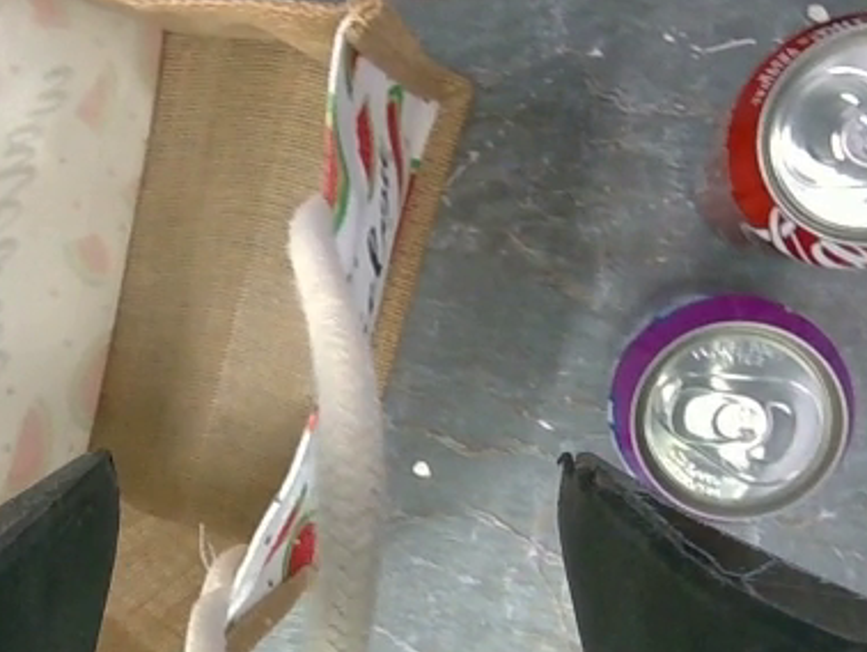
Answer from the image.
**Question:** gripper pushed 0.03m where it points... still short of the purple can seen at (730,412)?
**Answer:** yes

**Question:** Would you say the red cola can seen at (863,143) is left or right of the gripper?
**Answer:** I'm going with right.

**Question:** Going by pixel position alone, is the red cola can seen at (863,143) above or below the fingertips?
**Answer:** In the image, the red cola can seen at (863,143) is above the fingertips.

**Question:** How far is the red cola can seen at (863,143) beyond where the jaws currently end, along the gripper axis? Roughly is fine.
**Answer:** 10cm or so.

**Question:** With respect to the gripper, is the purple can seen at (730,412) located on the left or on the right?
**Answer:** Should be right.

